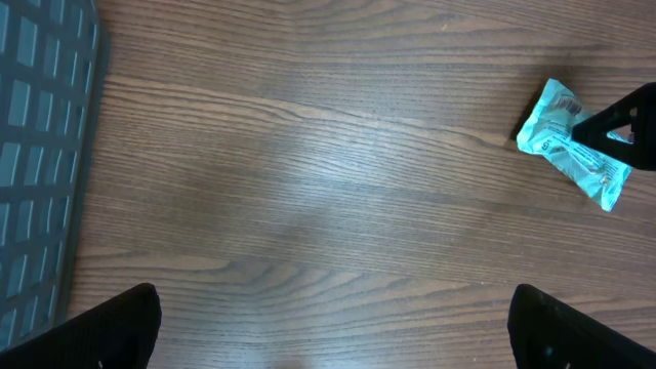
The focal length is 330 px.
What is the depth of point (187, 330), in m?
0.323
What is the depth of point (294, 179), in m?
0.333
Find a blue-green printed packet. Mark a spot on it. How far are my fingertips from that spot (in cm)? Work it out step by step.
Where the fingertips would meet: at (326, 303), depth ≈ 9.5 cm
Blue-green printed packet: at (600, 173), depth ≈ 32.5 cm
Ahead = object depth - fingertip depth = 32.5 - 9.5 = 23.0 cm
Right of the fingertips ≈ 26.8 cm
Down from the fingertips ≈ -4.5 cm
Straight-line distance = sqrt(ahead^2 + right^2 + down^2) = sqrt(23.0^2 + 26.8^2 + (-4.5)^2) = 35.6 cm
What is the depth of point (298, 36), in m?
0.331
